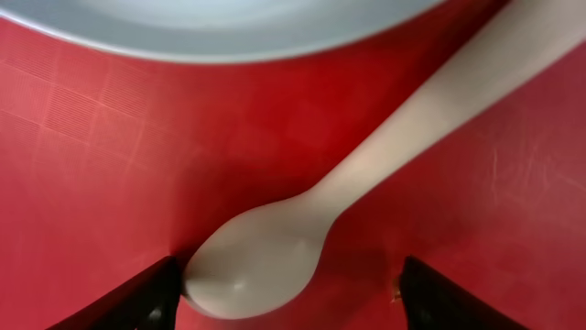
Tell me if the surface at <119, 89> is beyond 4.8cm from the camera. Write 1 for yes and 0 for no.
1
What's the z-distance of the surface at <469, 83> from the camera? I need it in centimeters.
Around 7.8cm.
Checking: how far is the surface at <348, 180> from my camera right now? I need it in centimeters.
Around 8.7cm.
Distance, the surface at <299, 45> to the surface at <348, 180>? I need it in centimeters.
Around 3.9cm.
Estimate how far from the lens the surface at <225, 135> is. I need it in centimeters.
Around 8.5cm.
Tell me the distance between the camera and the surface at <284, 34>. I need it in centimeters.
Around 7.4cm.
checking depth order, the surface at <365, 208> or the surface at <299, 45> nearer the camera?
The surface at <299, 45>.
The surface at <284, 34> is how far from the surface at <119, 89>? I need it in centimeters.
Around 4.7cm.
